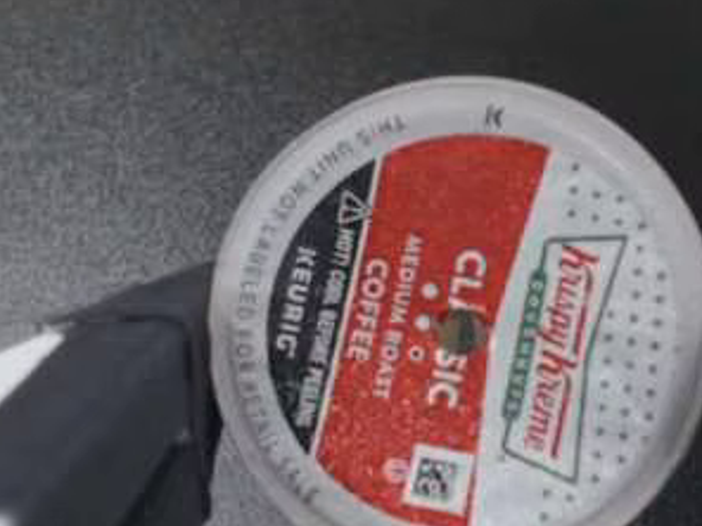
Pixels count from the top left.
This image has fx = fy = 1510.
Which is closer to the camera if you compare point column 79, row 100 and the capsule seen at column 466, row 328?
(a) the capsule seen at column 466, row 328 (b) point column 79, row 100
(a) the capsule seen at column 466, row 328
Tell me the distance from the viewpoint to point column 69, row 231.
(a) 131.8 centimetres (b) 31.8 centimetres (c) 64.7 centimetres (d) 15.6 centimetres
(b) 31.8 centimetres
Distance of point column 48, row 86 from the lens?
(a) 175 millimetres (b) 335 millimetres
(b) 335 millimetres
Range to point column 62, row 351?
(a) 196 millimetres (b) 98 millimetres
(b) 98 millimetres
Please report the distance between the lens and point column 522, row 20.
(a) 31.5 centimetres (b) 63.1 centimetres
(a) 31.5 centimetres
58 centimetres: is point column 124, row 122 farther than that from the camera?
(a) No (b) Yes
(a) No
